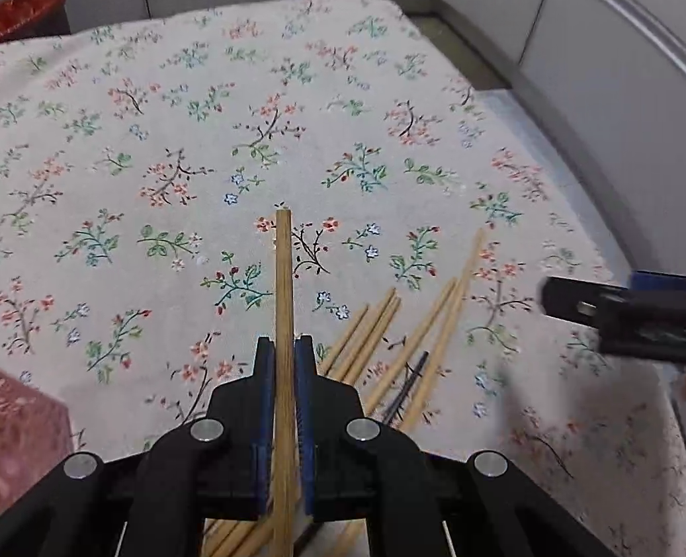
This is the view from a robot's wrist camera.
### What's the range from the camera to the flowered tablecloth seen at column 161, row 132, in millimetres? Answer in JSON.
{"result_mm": 289}

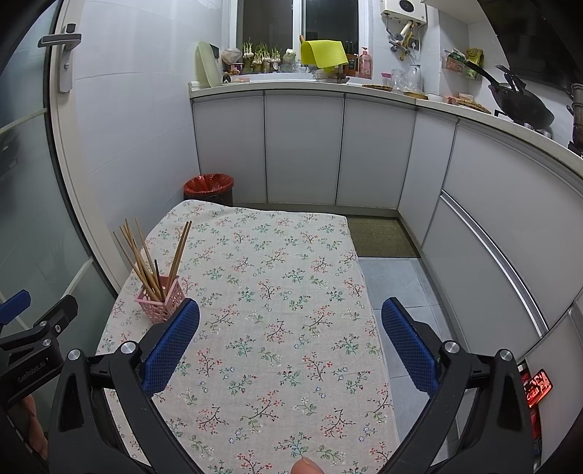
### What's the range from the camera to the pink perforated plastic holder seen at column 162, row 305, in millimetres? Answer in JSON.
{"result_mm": 334}

